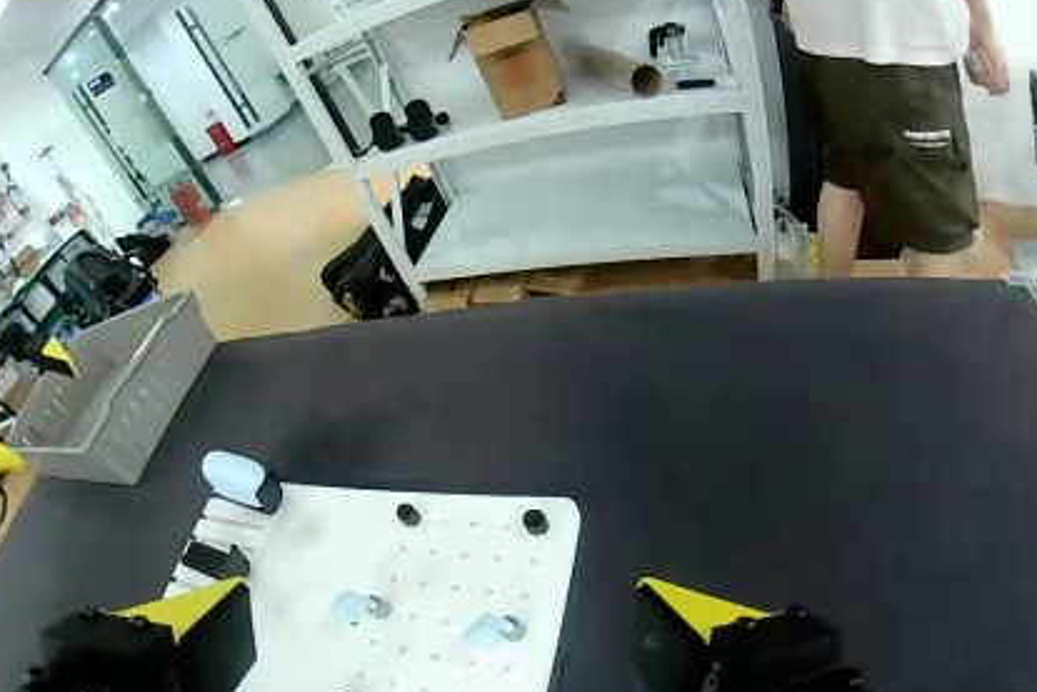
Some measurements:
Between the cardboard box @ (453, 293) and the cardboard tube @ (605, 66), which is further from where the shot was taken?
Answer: the cardboard box
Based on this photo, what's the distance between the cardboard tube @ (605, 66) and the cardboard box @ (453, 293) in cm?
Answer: 88.2 cm
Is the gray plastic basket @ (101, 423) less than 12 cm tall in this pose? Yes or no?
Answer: yes
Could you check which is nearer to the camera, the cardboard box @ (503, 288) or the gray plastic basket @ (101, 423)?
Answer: the gray plastic basket
